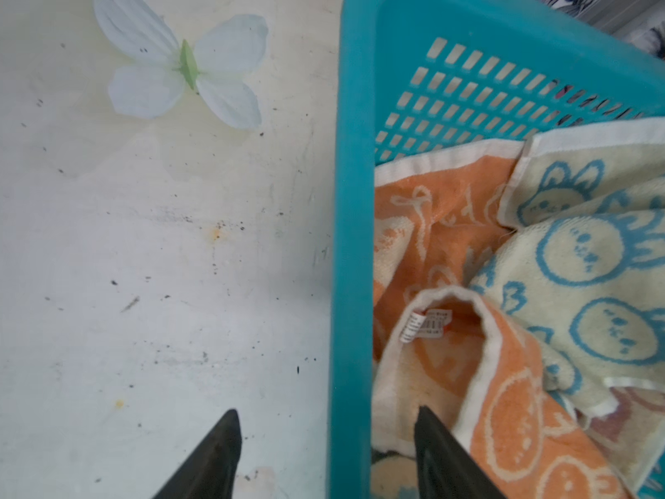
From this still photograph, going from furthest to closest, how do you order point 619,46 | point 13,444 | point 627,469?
1. point 627,469
2. point 619,46
3. point 13,444

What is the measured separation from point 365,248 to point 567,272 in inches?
6.97

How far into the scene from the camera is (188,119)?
0.591ft

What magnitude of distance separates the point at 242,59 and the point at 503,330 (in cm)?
22.0

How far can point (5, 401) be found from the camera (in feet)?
0.431

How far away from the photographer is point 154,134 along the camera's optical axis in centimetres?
17.2

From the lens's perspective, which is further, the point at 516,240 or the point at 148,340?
the point at 516,240

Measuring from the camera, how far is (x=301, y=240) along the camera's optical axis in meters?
0.192

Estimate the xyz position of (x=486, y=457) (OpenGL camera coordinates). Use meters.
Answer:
(0.069, -0.088, -0.123)

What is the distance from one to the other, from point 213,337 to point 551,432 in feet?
0.707

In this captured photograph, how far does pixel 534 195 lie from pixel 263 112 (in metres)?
0.213

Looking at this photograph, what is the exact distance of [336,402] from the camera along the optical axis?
0.261ft

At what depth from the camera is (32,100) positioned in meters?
0.155

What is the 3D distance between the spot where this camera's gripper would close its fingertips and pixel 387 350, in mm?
52

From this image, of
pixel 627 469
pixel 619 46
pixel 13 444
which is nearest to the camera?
pixel 13 444

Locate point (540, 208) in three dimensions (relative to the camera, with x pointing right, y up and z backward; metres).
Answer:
(0.166, 0.030, -0.229)

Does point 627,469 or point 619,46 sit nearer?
point 619,46

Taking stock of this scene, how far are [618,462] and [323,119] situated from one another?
30.6cm

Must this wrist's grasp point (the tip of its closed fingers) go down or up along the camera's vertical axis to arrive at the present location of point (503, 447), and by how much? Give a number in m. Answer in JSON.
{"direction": "down", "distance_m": 0.030}

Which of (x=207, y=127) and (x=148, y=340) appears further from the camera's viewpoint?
(x=207, y=127)

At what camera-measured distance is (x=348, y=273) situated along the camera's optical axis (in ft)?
0.282

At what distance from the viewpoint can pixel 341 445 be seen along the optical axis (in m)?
0.078

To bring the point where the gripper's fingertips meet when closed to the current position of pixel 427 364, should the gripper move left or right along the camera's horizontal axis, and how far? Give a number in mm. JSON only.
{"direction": "right", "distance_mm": 51}

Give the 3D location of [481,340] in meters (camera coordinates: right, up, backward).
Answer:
(0.072, -0.042, -0.135)

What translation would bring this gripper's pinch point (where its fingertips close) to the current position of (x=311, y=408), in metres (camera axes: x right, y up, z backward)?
(-0.011, -0.042, -0.086)

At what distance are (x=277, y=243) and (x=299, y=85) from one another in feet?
0.363

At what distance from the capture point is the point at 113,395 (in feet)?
0.478
